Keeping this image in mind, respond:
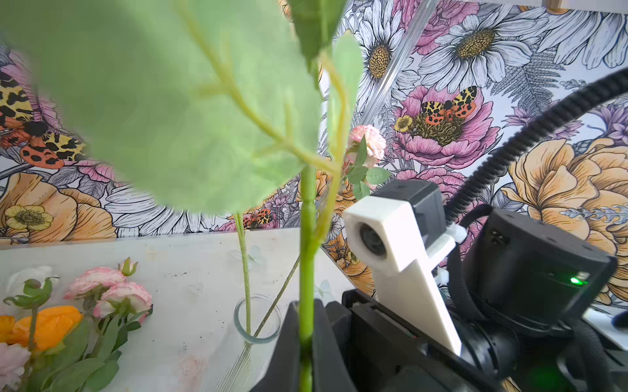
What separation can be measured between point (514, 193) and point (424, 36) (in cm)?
57.2

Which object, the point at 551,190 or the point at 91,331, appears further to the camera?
the point at 551,190

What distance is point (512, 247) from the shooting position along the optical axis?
0.446 ft

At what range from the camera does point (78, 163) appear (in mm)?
436

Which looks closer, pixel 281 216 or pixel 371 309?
pixel 371 309

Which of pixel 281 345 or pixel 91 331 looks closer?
pixel 281 345

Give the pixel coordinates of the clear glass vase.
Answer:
(261, 340)

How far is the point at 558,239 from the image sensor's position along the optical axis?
13.2 cm

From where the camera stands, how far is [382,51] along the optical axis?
0.78 metres

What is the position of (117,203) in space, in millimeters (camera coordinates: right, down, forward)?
(-439, 33, 513)

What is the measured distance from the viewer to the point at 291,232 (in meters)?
0.91

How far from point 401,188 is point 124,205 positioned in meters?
0.63

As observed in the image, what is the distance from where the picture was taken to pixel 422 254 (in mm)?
109

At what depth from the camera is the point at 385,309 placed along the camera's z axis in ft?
0.48

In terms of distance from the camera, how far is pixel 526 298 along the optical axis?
0.13m

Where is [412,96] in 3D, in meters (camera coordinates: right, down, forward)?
(0.386, -0.312, 0.798)

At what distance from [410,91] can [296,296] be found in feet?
2.51

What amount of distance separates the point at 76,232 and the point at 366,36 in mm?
921
